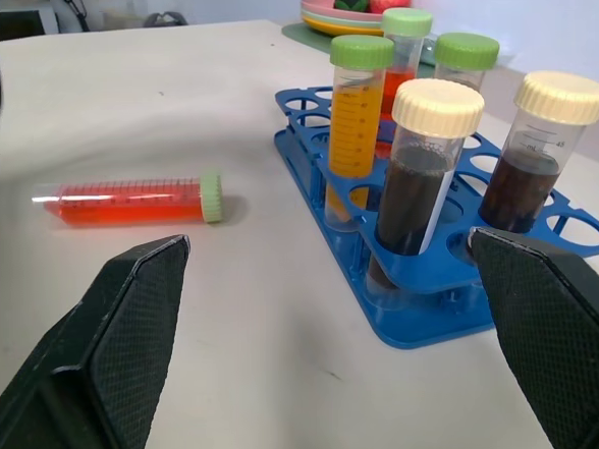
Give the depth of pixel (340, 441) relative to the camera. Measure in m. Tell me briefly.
From the viewpoint of this photo, pixel (340, 441) is 0.155 m away.
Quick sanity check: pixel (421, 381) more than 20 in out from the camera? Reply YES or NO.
NO
